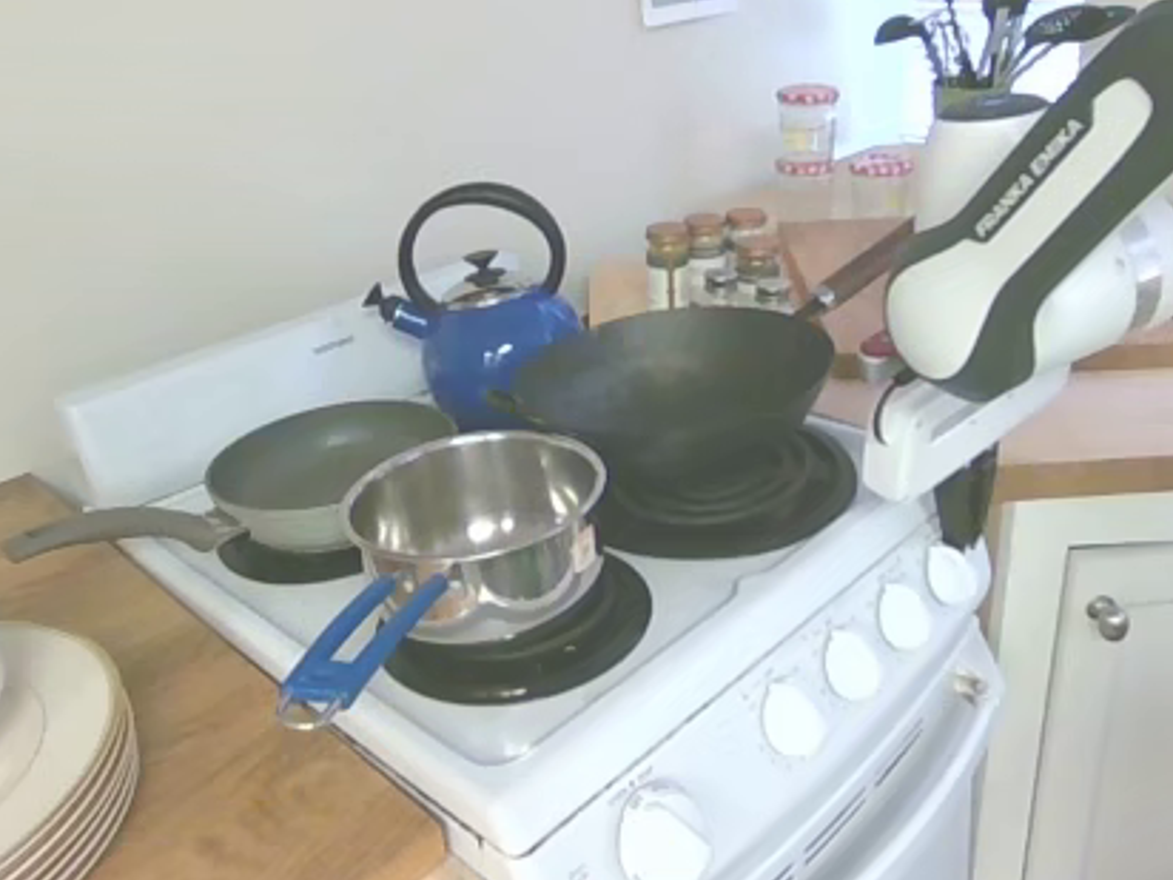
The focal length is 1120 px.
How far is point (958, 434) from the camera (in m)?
0.763
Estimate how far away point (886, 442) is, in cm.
73.8
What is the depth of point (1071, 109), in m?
0.507
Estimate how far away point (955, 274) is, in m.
0.584
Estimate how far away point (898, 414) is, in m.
0.729
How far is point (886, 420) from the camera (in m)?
0.728
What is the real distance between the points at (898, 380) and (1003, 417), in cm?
12.2
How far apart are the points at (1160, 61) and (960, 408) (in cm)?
33.4
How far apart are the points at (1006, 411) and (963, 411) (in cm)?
5.2
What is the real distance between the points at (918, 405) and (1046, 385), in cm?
15.3
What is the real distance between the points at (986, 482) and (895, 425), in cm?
14.4
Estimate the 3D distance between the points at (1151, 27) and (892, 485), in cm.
35.8
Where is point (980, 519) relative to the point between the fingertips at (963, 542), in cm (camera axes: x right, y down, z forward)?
0.7, -2.0, -1.8
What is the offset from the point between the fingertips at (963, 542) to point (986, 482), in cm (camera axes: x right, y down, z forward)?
0.6, -5.0, -3.2
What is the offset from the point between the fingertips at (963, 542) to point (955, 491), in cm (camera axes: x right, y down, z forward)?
-2.0, -4.5, -4.1
